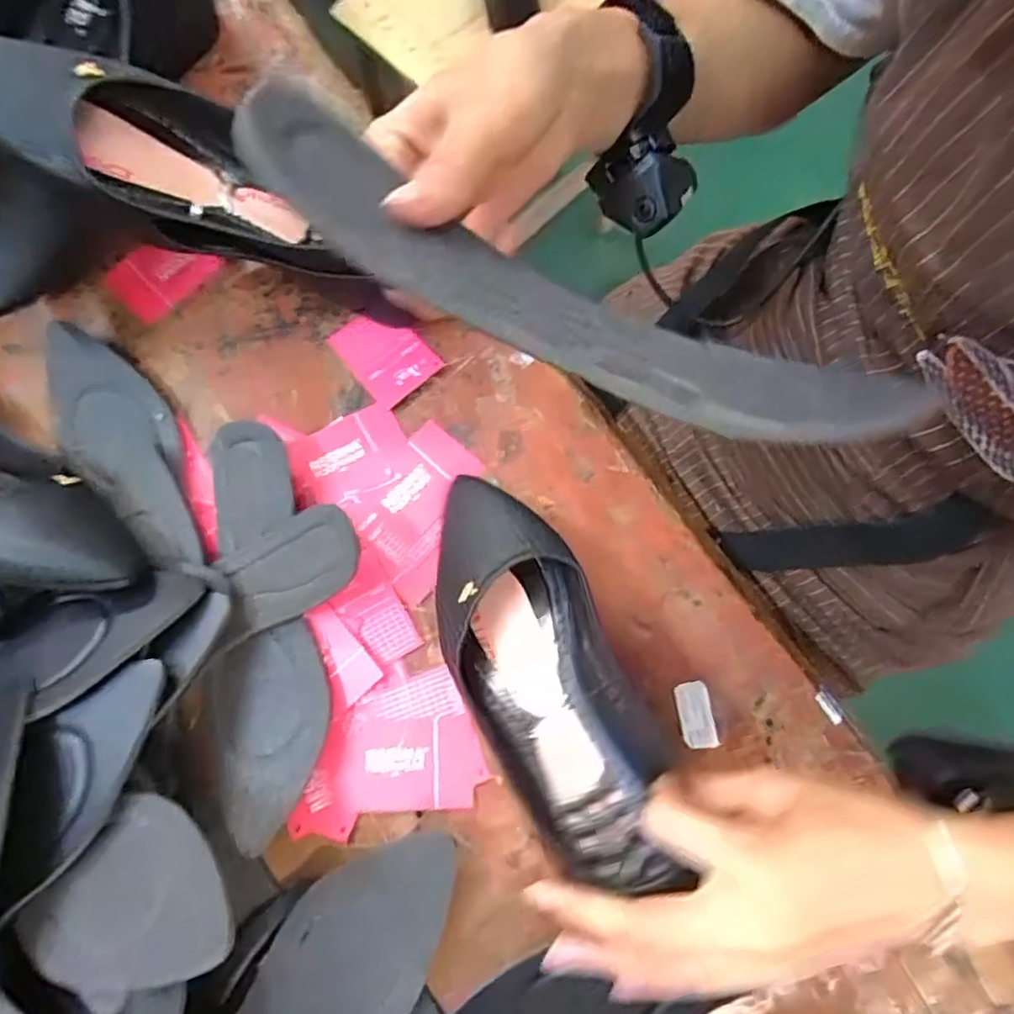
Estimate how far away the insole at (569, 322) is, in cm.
21.3
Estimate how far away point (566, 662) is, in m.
0.337
